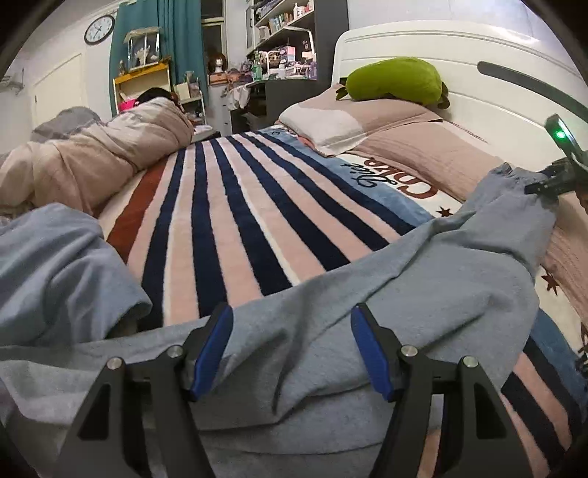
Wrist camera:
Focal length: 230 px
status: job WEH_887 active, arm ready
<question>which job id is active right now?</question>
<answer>WEH_887</answer>
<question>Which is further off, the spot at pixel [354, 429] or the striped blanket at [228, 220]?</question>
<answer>the striped blanket at [228, 220]</answer>
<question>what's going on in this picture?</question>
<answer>a robot's grippers are handling a grey blanket on a bed, with another gripper holding it up on the right.</answer>
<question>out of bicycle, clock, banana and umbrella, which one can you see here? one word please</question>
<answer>clock</answer>
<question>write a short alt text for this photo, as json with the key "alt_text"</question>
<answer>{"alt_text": "robot grippers holding a grey blanket over a bed with striped bedding"}</answer>
